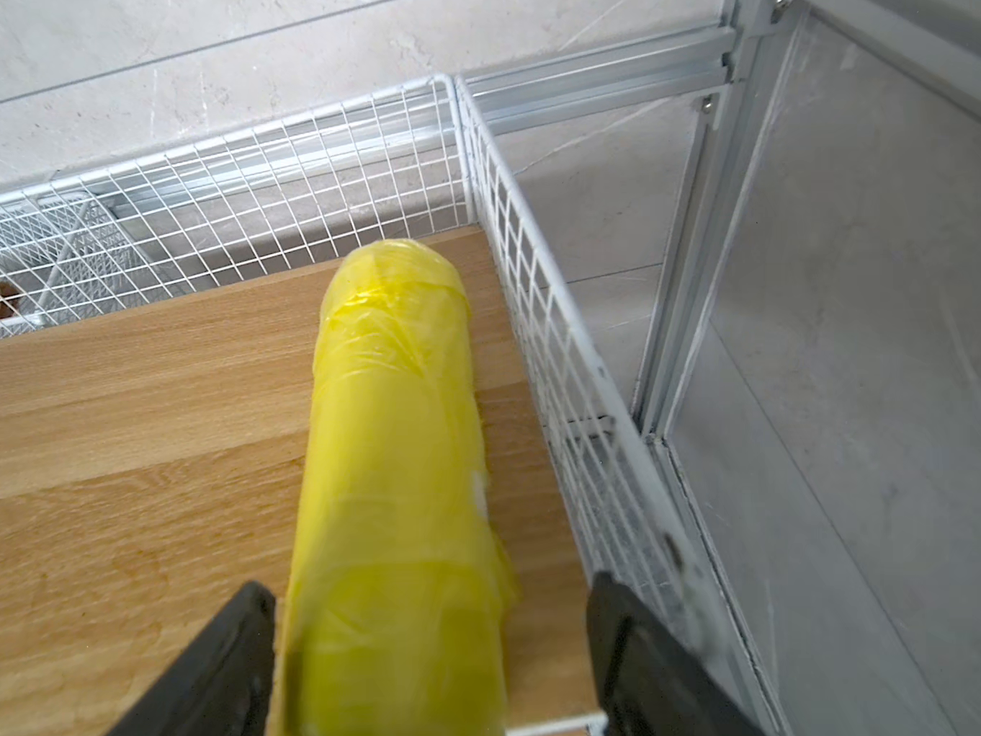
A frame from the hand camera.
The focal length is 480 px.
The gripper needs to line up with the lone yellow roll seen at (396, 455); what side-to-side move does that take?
1.1cm left.
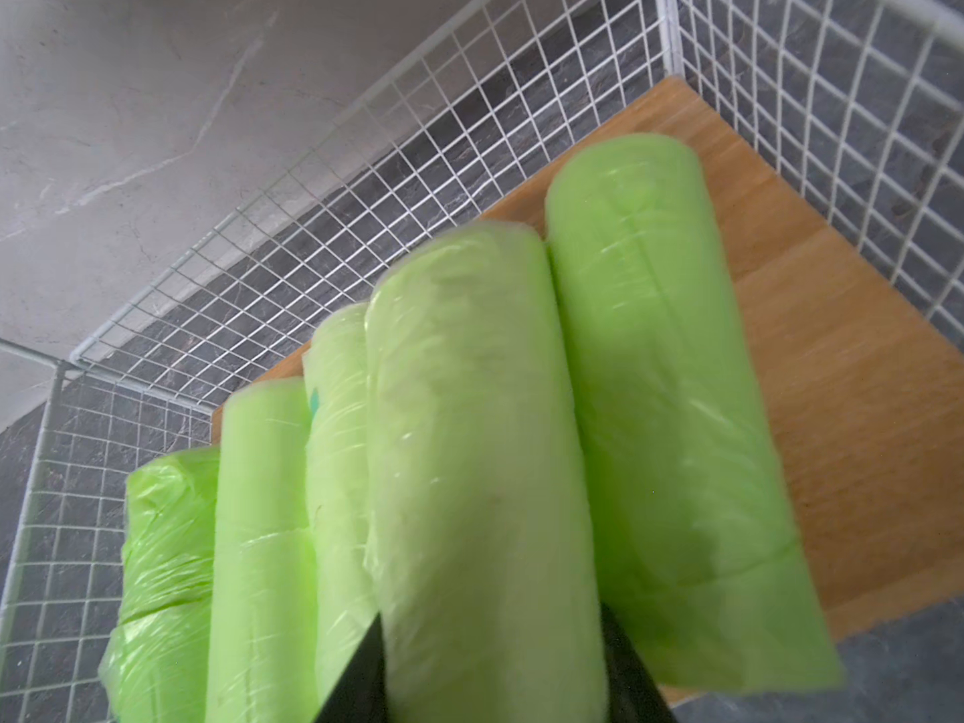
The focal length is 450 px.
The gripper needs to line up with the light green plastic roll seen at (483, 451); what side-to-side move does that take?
0.4cm left.
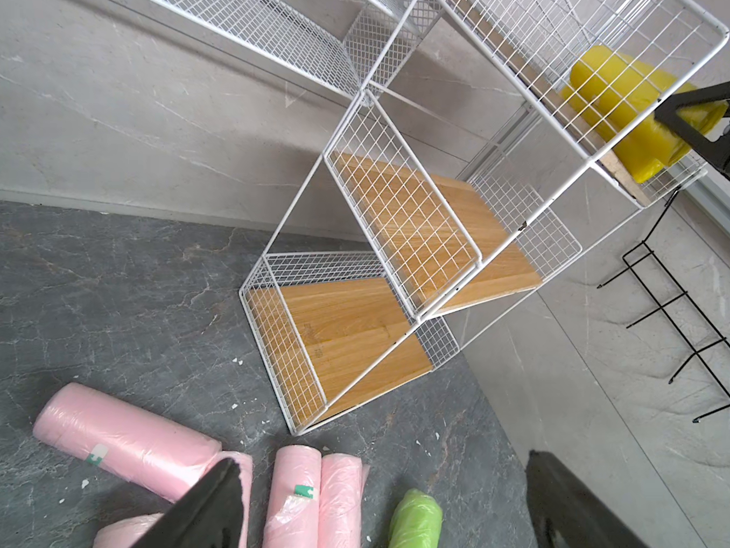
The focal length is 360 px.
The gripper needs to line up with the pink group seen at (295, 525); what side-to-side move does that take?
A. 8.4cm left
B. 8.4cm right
A
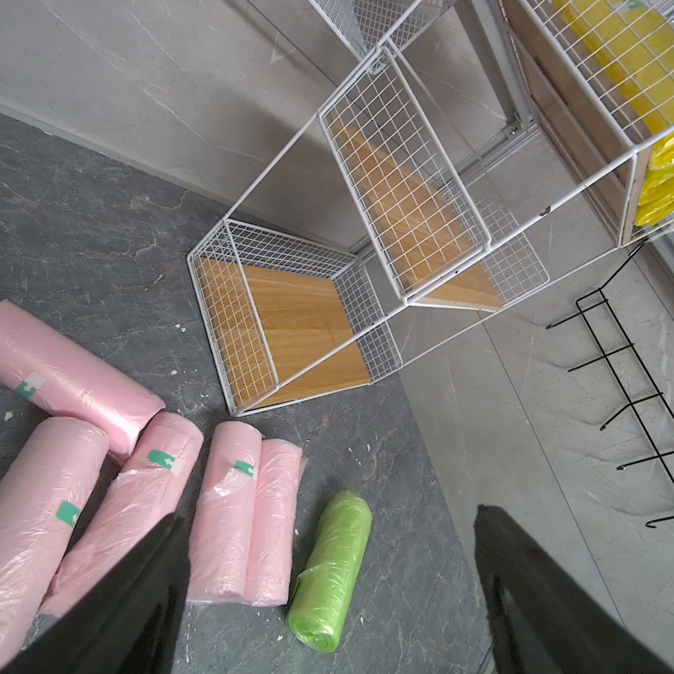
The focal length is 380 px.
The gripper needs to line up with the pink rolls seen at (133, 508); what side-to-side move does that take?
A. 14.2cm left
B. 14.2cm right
A
